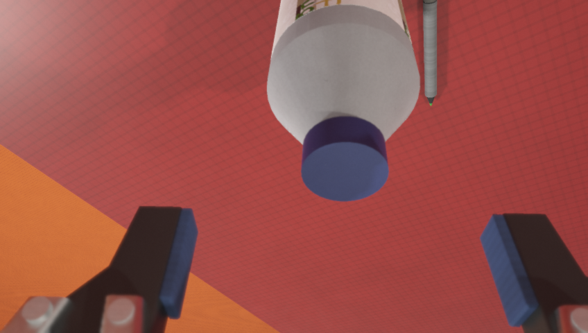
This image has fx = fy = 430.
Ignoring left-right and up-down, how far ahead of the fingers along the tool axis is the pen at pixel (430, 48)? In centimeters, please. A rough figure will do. 18 centimeters.
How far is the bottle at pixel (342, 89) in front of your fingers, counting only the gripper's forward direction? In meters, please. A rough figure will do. 0.06 meters.
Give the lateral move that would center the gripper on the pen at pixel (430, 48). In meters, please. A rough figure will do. Right 0.07 meters.
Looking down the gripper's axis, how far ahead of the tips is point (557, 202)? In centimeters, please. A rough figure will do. 18 centimeters.
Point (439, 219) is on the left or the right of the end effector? Right.
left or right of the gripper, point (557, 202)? Right.
